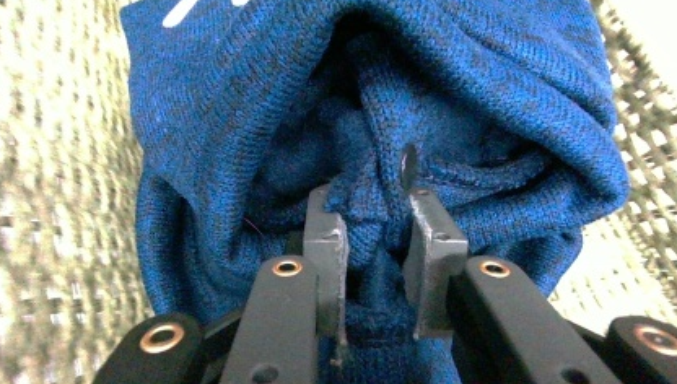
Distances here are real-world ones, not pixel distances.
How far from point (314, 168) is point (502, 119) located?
4.8 centimetres

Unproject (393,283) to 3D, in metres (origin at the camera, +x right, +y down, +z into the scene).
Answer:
(0.014, 0.024, 0.093)

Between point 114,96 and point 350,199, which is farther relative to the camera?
point 114,96

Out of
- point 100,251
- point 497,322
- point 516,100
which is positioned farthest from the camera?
point 100,251

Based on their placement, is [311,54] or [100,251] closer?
[311,54]

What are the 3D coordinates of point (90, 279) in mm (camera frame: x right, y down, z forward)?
(-98, 34, 138)

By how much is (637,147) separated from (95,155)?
0.305 m

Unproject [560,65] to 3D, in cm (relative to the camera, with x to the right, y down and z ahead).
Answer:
(5.3, -3.0, 8.3)

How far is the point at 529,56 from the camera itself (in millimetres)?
81

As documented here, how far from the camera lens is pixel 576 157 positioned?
0.085 metres

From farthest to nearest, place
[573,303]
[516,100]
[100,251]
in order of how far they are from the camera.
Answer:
[573,303], [100,251], [516,100]

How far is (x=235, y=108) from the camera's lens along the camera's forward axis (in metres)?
0.079

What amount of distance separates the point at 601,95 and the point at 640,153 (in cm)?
17.0

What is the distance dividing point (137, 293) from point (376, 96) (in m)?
0.145

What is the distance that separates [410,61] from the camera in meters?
0.084

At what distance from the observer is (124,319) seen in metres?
0.147

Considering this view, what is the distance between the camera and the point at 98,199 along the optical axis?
16.1cm

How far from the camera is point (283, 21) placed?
0.073 metres

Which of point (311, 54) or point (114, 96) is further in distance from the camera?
point (114, 96)

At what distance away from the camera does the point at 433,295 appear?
7.8cm

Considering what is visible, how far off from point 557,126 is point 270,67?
0.217 feet

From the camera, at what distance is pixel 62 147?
15.1 cm

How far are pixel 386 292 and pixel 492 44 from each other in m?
0.065
